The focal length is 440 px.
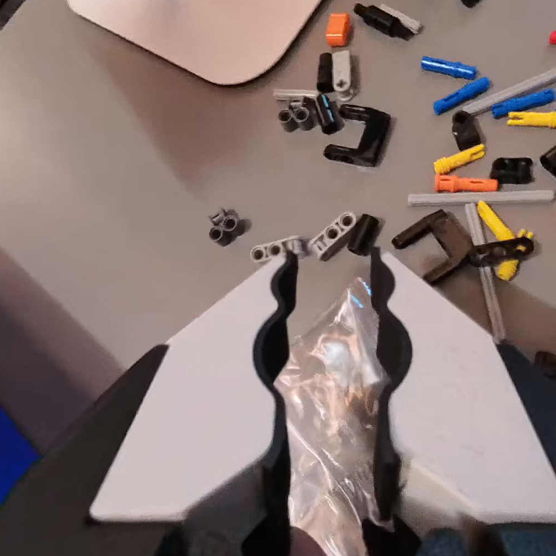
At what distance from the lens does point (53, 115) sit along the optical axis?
280 mm

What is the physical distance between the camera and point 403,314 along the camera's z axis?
3.92 inches

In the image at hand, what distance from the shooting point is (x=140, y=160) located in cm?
24.6

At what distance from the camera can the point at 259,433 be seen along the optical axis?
74mm

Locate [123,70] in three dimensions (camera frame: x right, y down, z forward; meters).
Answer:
(-0.083, -0.114, 0.269)

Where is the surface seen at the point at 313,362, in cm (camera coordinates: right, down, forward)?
(1.6, 3.5, 18.0)

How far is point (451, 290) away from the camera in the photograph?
0.17m

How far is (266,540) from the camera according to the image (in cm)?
15.6

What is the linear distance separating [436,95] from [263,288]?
0.14 metres

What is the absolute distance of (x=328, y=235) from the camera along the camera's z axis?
0.19 metres

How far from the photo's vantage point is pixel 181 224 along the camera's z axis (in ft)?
0.74

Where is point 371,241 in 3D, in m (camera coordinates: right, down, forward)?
(0.041, -0.015, 0.186)

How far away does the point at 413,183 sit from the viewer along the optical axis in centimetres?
18.6
